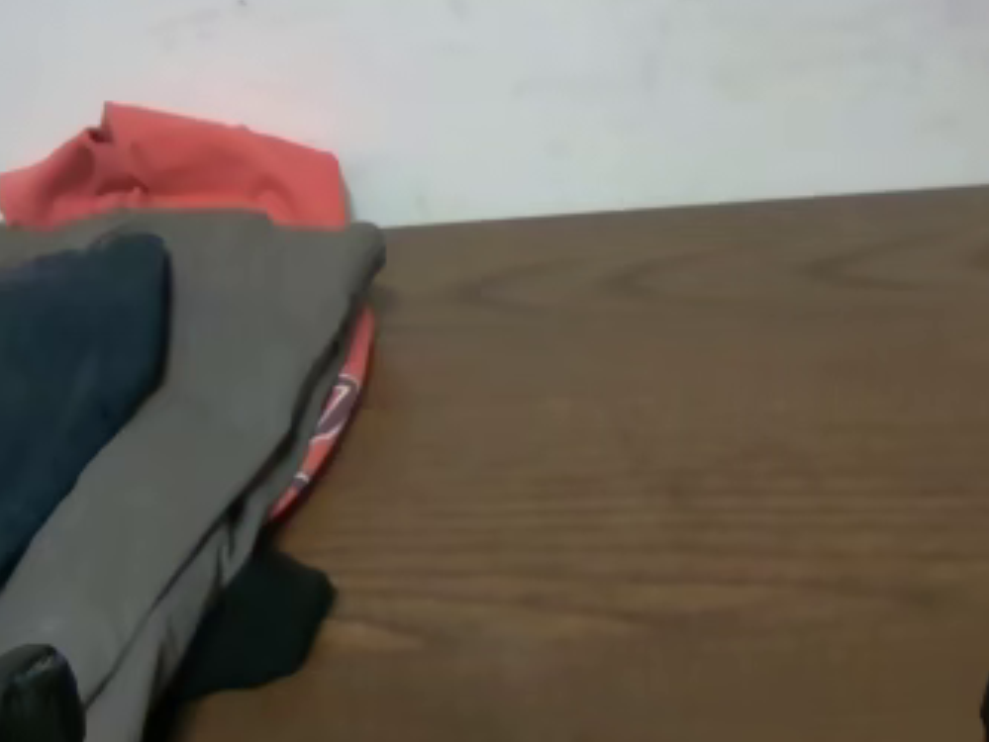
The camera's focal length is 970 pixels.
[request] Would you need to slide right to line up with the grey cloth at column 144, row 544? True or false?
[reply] False
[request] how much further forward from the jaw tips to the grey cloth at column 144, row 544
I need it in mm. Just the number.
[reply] 180
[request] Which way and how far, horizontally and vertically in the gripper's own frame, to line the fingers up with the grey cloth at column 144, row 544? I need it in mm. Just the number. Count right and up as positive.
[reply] -127, -120
